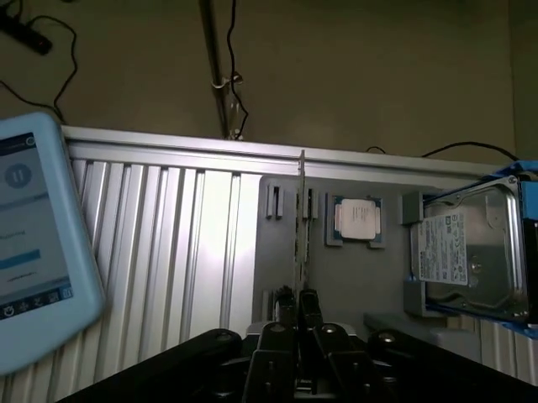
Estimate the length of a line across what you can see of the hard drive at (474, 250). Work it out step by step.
True span ≈ 10.2 cm
Opposite edges: (474, 185), (474, 314)
Span in pixels = 314 - 185 = 129 px
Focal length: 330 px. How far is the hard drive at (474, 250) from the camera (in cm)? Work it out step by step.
Depth = focal length * true span / span in pixels = 330 * 10.2 / 129 = 26.1 cm
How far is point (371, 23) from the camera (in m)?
1.392
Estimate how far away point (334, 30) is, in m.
1.365
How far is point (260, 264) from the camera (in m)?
0.348
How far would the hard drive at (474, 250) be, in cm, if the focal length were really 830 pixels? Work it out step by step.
Depth = focal length * true span / span in pixels = 830 * 10.2 / 129 = 65.6 cm
